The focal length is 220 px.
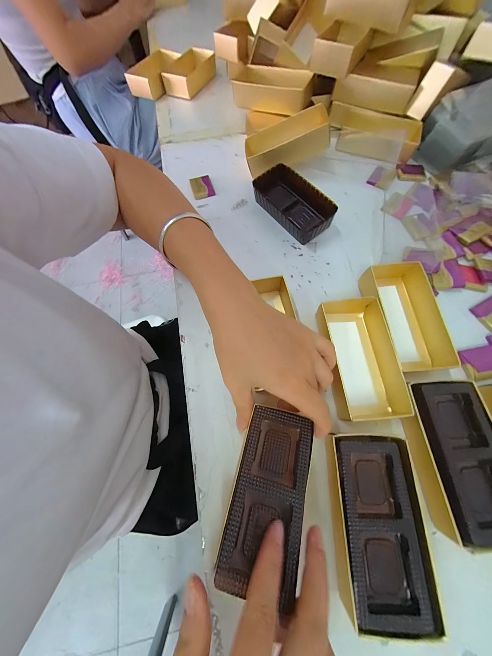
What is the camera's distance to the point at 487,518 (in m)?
0.158

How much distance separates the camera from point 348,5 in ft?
1.146

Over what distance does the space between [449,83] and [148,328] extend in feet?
1.964

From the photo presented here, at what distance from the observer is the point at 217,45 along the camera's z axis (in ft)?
1.391

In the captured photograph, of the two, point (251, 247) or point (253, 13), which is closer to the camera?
point (251, 247)

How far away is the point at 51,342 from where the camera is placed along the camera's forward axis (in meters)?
0.180

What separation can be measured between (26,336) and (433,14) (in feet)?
2.193

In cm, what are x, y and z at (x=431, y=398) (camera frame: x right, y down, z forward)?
(16.3, 6.2, 19.0)

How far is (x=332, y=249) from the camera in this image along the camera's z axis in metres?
0.286

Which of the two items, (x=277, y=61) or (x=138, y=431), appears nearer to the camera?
(x=138, y=431)

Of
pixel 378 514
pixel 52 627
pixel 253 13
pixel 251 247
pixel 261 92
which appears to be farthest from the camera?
pixel 52 627

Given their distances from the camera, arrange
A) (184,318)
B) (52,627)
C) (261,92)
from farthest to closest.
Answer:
1. (52,627)
2. (261,92)
3. (184,318)

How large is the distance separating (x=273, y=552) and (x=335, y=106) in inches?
22.32

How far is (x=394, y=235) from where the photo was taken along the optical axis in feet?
0.962

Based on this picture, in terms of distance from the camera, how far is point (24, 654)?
2.117 ft

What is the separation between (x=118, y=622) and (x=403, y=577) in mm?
1044

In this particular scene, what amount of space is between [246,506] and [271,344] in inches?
4.64

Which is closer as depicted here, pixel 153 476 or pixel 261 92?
pixel 153 476

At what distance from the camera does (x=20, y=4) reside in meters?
0.467

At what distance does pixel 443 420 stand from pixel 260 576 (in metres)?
0.183

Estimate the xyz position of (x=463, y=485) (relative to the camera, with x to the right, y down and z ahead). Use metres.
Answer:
(0.169, 0.122, 0.168)

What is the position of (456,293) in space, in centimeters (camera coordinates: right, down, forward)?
(25.0, -4.1, 25.7)

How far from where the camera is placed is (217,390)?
0.227 meters
